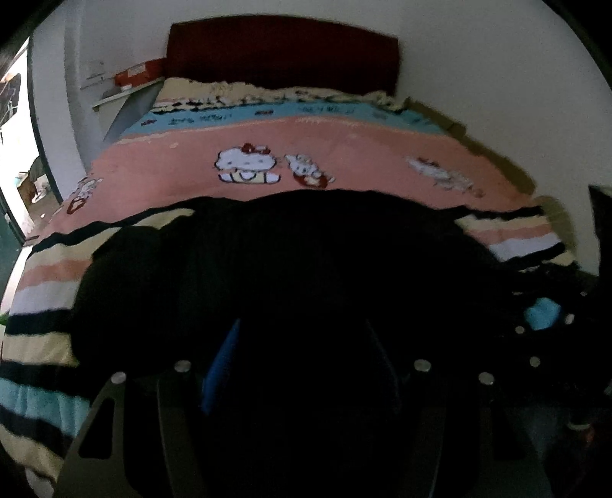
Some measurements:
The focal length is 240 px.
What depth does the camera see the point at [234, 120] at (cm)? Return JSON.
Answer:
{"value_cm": 72.8}
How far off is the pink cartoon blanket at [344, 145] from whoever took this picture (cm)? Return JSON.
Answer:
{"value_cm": 61.2}
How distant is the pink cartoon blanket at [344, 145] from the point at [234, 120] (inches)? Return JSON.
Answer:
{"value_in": 16.8}
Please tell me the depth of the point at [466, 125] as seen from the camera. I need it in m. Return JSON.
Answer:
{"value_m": 0.811}
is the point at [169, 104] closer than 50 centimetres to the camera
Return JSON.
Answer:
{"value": false}
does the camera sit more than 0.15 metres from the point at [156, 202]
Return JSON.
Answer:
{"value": true}
